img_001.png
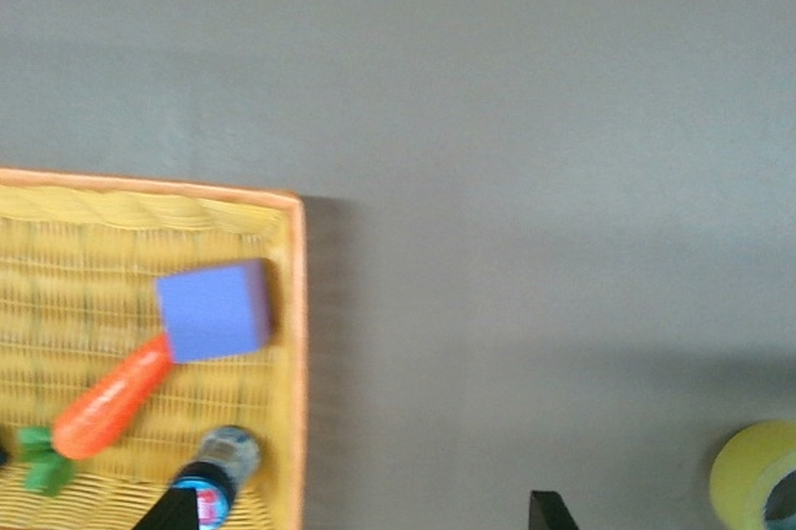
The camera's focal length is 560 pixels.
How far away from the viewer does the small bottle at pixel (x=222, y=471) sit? Approximately 15.5 in
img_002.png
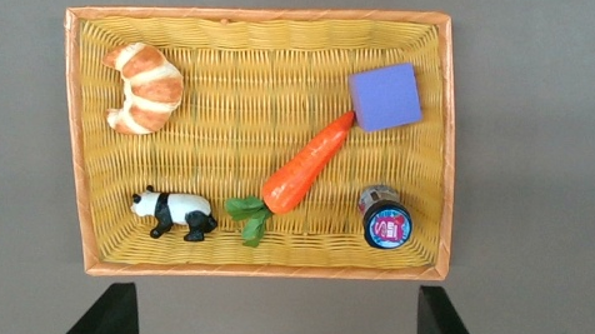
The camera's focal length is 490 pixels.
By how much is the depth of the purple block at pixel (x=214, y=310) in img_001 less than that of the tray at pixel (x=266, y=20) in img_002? 4.5 in
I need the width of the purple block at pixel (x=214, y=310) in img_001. Approximately 2.9 in
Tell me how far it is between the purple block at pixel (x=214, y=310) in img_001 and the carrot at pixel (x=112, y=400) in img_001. Approximately 4.8 in
